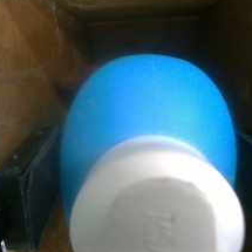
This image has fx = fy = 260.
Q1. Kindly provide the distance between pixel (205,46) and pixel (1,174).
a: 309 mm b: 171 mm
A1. b

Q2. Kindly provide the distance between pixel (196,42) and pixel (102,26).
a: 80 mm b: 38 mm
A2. a

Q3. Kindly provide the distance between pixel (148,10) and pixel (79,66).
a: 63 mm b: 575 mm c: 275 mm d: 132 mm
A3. a

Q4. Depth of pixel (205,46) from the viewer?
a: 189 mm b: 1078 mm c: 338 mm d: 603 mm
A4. a

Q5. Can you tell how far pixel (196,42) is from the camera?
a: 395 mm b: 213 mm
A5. b

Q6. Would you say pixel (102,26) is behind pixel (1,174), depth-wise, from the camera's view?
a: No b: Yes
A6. b

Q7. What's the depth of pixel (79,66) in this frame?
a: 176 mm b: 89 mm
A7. a

